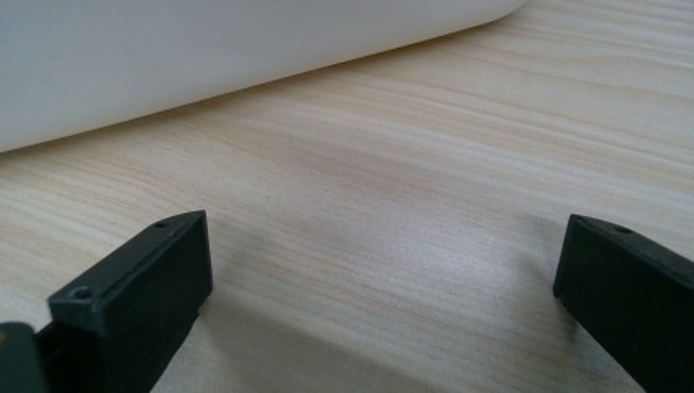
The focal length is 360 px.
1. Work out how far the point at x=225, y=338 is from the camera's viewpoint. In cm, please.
Somewhere near 11.9 cm.
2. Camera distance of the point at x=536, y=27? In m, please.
About 0.169 m.
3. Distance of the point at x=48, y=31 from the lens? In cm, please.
Close to 11.3 cm.
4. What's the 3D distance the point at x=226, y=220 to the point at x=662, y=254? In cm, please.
Roughly 12.7 cm in a straight line.
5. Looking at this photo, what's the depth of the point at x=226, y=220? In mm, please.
137 mm or so.
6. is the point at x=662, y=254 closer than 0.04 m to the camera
No.
